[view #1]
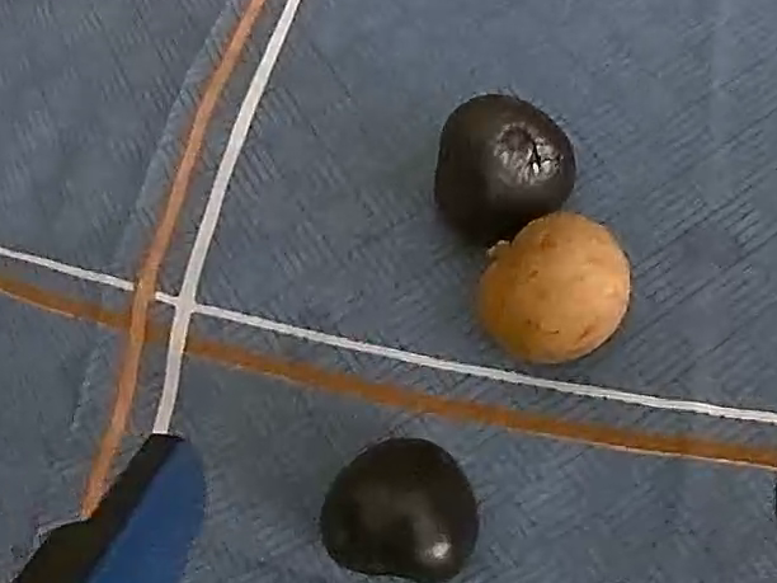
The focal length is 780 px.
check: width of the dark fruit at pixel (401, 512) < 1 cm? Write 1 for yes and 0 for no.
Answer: 0
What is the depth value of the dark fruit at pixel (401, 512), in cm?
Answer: 11.5 cm
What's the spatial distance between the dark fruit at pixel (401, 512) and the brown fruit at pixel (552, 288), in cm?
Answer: 4.3 cm
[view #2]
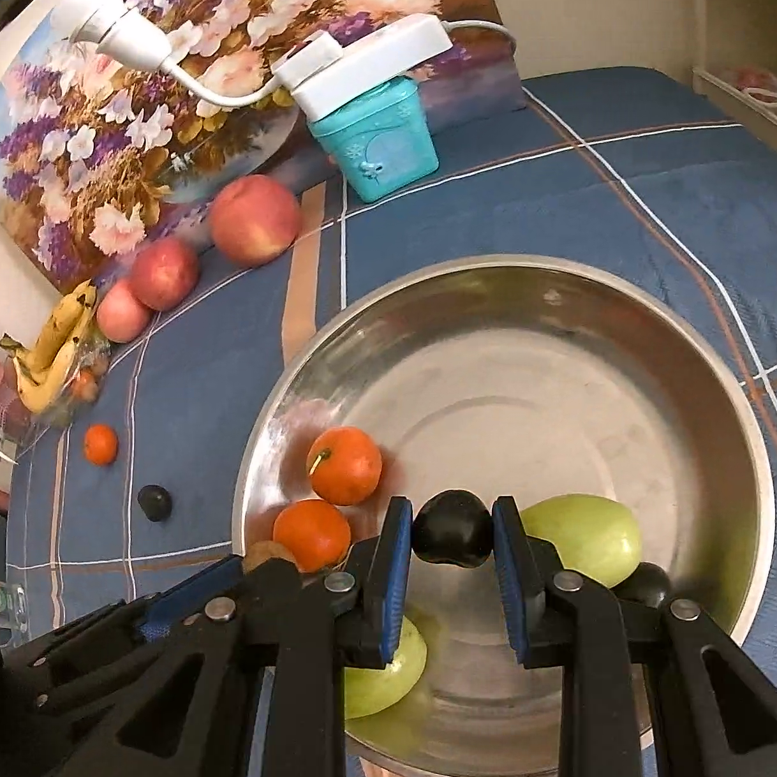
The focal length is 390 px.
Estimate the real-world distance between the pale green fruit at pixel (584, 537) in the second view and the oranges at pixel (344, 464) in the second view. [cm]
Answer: 10.1 cm
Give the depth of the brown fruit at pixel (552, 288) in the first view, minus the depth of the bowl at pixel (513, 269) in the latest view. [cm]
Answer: -4.7 cm
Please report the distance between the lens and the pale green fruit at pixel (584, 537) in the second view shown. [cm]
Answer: 11.7 cm
